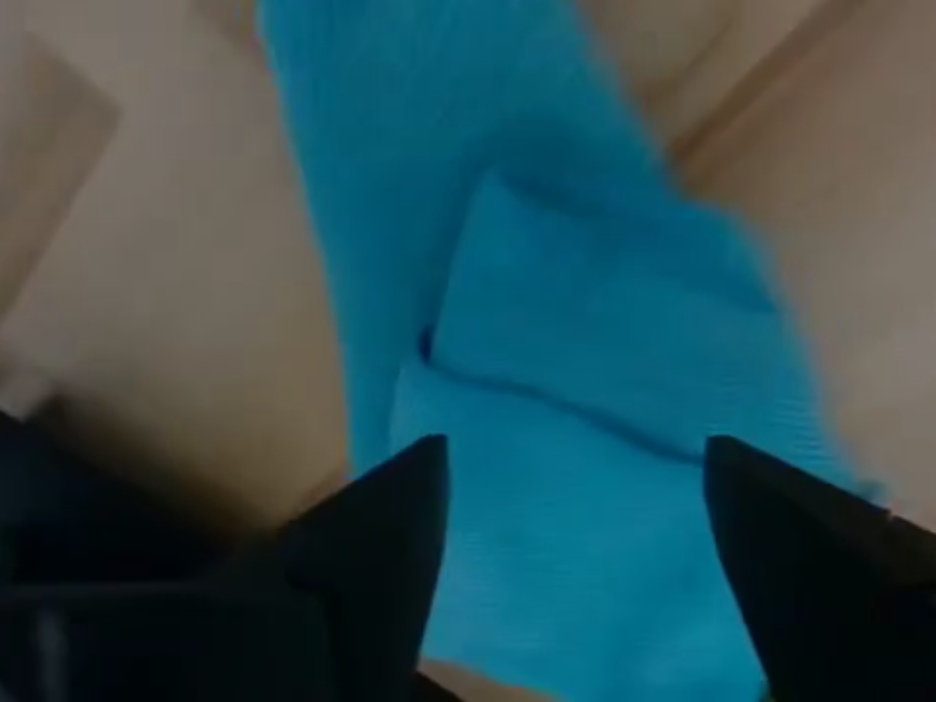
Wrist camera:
**Robot, is the blue cloth near (517, 246) under 3.1 cm from your finger tips?
(A) No
(B) Yes**
(A)

